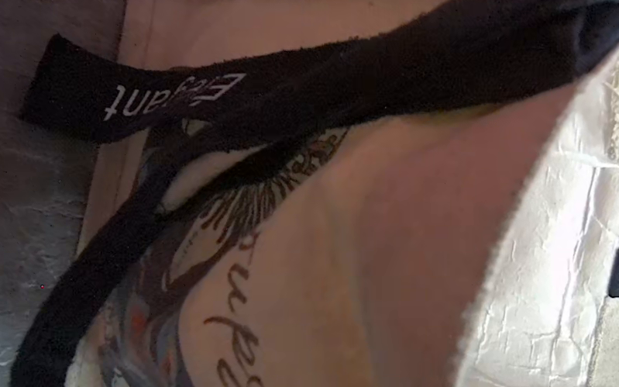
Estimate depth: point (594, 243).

About 10.0 inches.

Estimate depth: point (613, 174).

About 9.3 inches.

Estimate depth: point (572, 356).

About 10.8 inches.

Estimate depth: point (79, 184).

About 10.3 inches.

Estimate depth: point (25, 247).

About 9.6 inches.

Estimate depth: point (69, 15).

About 10.4 inches.

